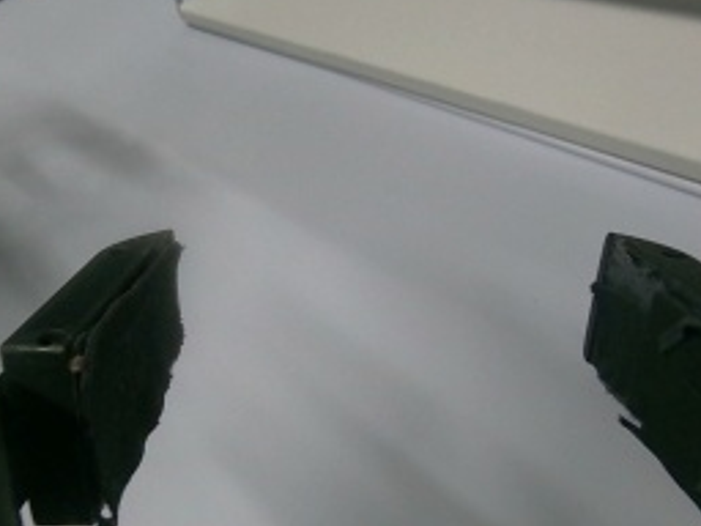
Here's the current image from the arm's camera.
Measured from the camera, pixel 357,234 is 24cm away.
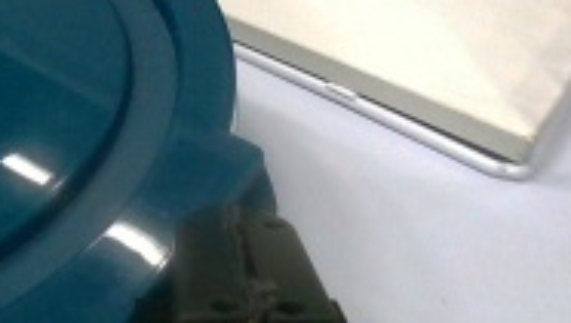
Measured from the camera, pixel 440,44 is 22cm away.
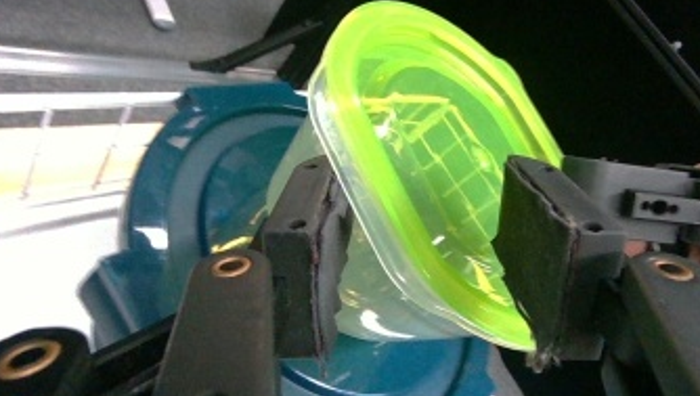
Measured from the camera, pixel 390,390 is 15cm away.
